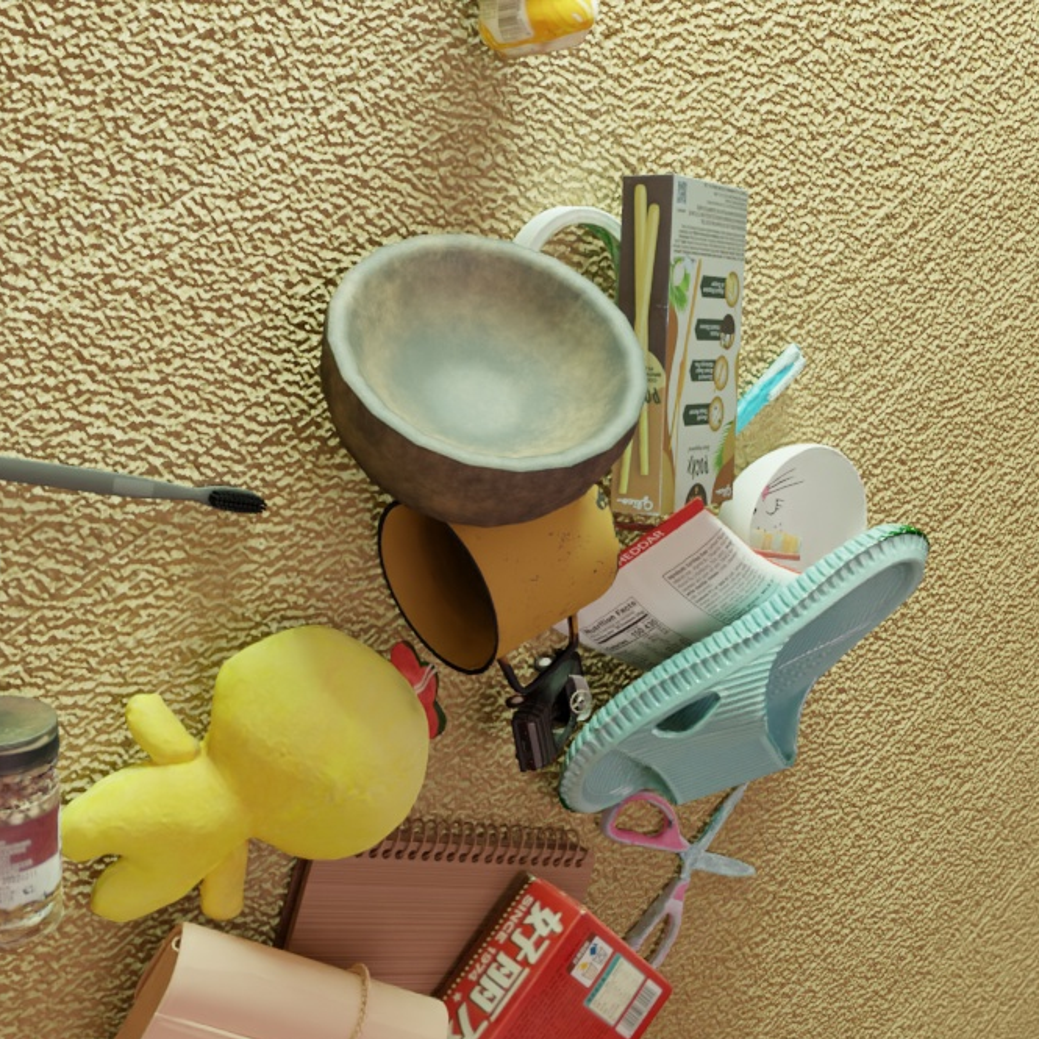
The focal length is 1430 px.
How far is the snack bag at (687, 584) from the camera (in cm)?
87.4
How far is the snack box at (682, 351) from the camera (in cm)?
83.5
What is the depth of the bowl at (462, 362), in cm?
72.0
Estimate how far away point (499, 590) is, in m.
0.731
